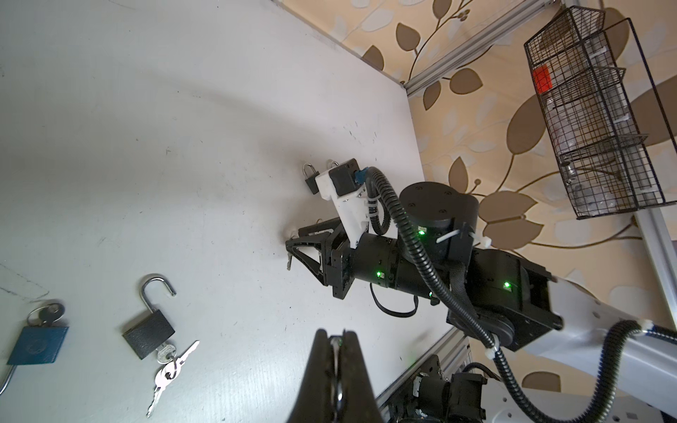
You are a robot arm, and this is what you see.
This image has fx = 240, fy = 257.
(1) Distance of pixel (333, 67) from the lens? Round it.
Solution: 0.54 meters
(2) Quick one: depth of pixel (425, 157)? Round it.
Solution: 0.81 meters
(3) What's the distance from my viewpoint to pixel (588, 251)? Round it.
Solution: 0.54 meters
